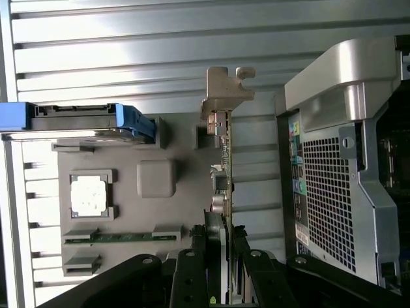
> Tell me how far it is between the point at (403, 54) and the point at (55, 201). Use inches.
15.6 inches
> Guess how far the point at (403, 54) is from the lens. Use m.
0.178 meters
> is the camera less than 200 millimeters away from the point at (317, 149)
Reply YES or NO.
NO
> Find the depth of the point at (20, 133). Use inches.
7.4 inches
